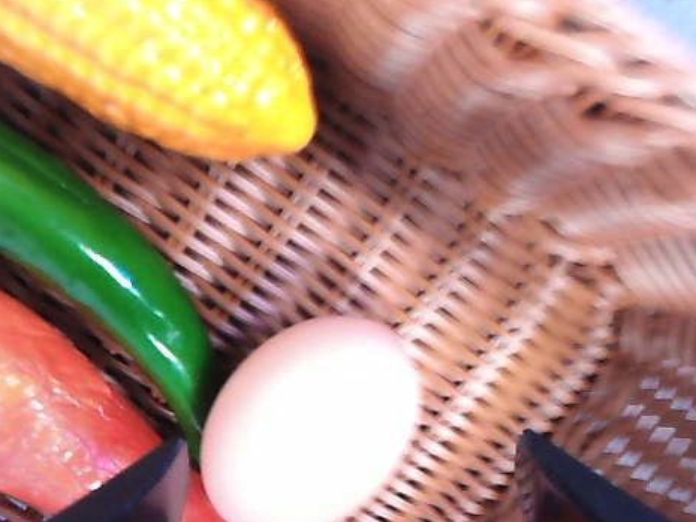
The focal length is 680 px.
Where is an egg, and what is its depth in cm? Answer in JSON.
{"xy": [310, 428], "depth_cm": 14.9}
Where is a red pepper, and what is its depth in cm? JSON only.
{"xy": [27, 416], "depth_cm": 15.8}
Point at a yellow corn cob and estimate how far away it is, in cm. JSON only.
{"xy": [120, 26], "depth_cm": 12.6}
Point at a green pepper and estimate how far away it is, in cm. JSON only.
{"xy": [44, 244], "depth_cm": 15.3}
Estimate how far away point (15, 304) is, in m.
0.165
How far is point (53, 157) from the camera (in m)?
0.162
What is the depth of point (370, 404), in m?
0.149
